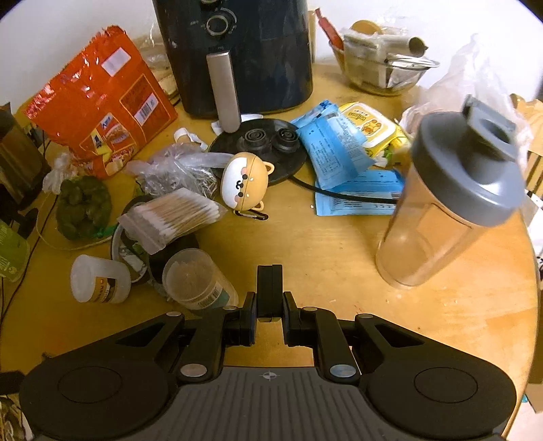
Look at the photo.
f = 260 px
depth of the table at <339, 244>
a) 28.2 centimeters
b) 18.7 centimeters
a
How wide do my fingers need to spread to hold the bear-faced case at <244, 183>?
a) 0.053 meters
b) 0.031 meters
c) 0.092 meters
a
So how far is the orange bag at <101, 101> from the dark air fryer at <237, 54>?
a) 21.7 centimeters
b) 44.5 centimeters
a
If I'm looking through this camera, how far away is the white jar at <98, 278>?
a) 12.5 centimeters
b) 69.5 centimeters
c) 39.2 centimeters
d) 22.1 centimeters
d
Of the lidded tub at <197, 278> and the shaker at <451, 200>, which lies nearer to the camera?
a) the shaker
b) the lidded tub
a
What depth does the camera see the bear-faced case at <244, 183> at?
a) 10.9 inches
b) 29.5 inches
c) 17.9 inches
a
